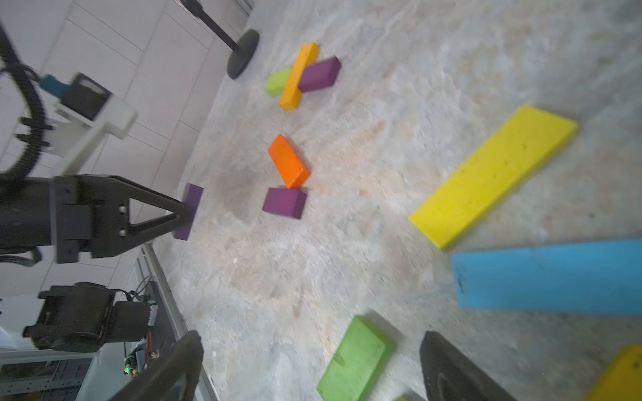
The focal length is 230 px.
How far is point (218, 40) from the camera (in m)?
0.685
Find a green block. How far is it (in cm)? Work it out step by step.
Pixel: (354, 361)
Edges: (335, 354), (377, 376)
Size in pixels = sqrt((377 - 335)^2 + (376 - 354)^2) = 47 px
Actual size ≈ 3.1 cm
Distance from the camera = focal length * actual size / size in pixels = 230 * 3.1 / 47 = 15.2 cm
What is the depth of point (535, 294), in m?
0.109
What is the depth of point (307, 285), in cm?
22.2
